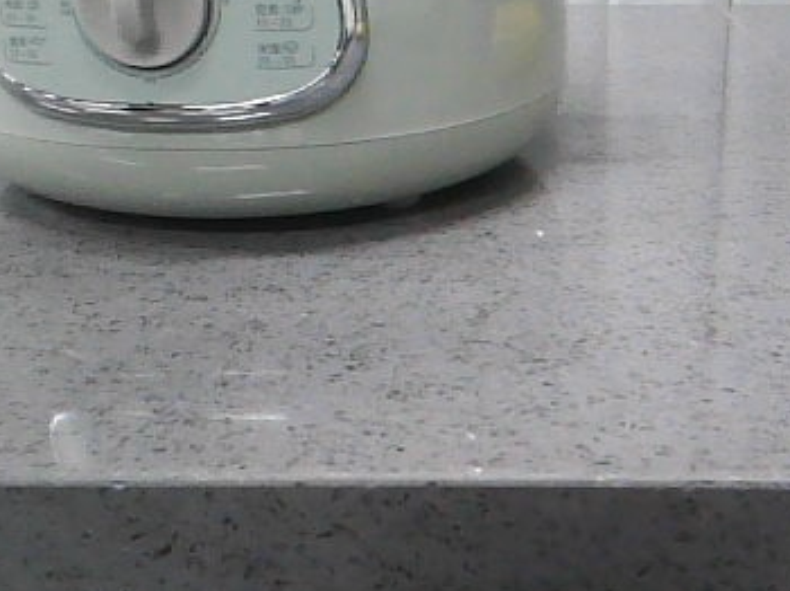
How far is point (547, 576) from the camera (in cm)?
26.0
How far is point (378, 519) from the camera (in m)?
0.254
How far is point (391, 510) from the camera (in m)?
0.253
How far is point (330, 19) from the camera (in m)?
0.336
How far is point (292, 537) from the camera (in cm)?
25.6
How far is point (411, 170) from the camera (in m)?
0.375
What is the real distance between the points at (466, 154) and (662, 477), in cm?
17.1
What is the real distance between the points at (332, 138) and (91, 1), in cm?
8.1
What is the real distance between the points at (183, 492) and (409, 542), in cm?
5.2
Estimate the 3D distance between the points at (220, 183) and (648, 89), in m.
0.555
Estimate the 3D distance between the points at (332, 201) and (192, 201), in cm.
4.5
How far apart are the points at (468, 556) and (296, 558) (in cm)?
4.0
